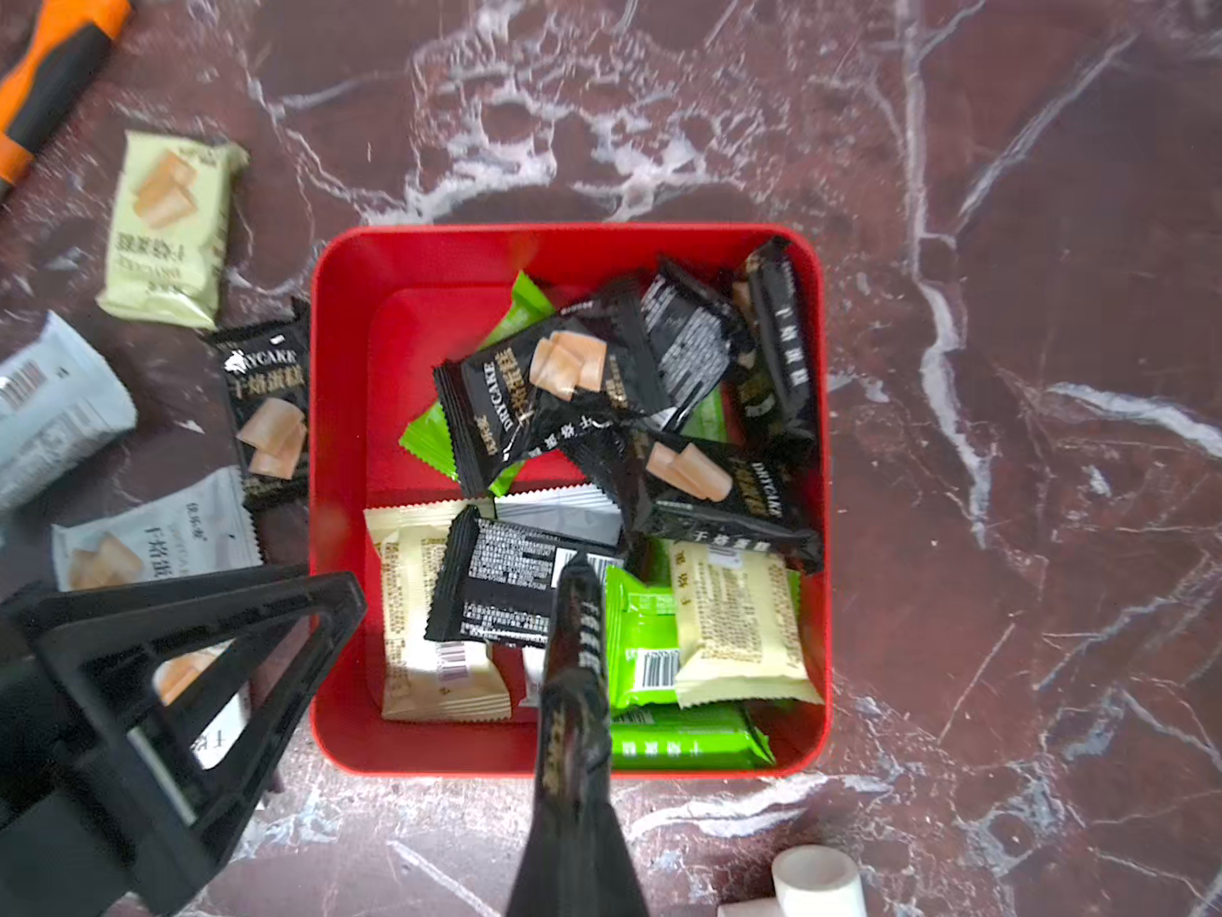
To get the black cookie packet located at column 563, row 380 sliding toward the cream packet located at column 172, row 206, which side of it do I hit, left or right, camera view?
Right.

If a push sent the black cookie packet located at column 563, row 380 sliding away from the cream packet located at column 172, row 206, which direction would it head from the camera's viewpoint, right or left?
Right.

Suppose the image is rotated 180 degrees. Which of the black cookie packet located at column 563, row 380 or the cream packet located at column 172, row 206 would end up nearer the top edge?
The black cookie packet.

